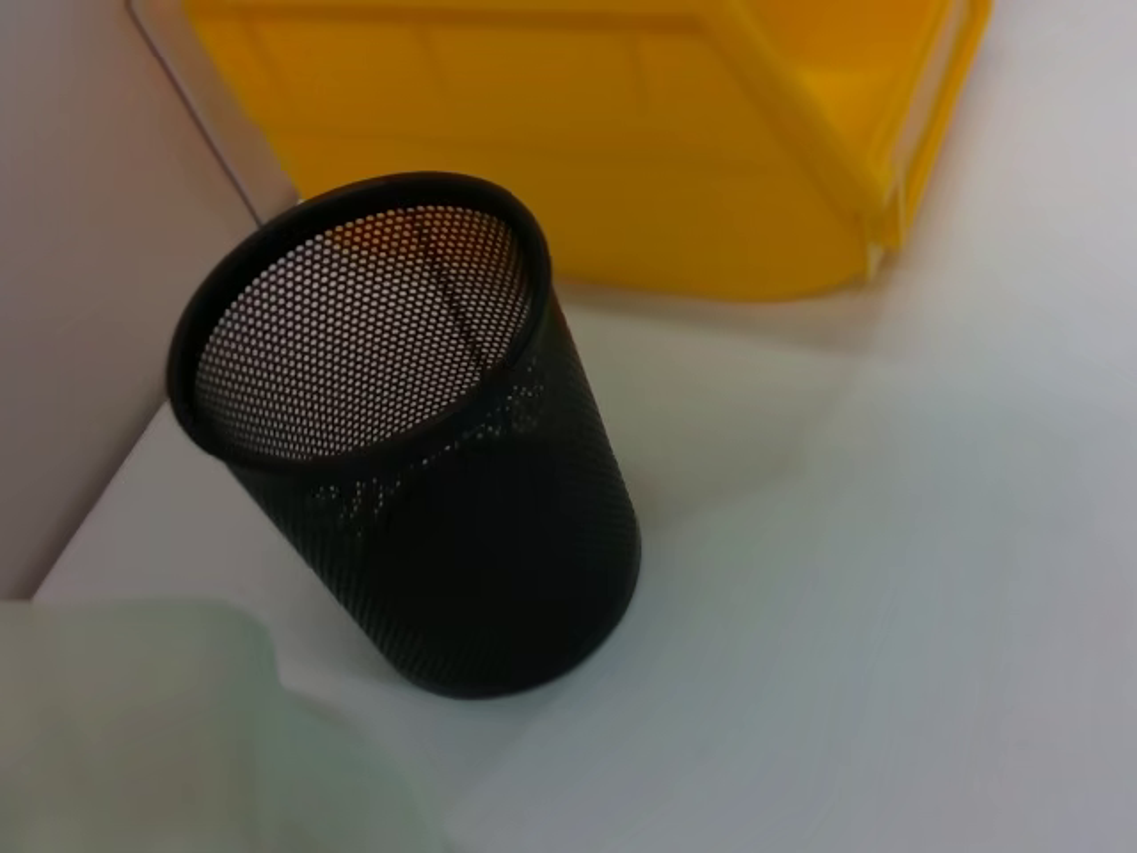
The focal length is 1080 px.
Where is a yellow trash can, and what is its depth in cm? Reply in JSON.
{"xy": [588, 162], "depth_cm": 30.3}
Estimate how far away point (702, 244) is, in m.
0.314
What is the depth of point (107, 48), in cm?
34.1
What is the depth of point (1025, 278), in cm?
31.3
